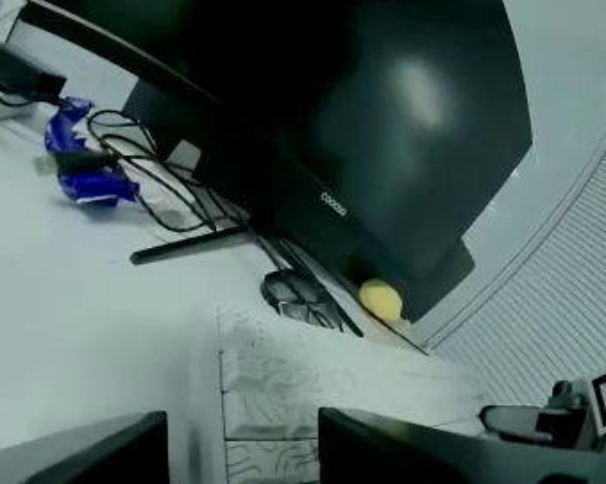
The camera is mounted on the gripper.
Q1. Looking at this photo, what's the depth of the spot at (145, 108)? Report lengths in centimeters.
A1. 29.1 cm.

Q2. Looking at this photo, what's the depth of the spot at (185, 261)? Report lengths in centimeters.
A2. 20.2 cm.

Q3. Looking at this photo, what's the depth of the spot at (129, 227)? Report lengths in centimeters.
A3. 18.0 cm.

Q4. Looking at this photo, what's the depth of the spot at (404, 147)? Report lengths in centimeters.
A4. 30.5 cm.

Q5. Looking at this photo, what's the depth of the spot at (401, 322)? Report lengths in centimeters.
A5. 66.8 cm.

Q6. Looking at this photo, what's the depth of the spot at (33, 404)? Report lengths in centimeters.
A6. 5.8 cm.

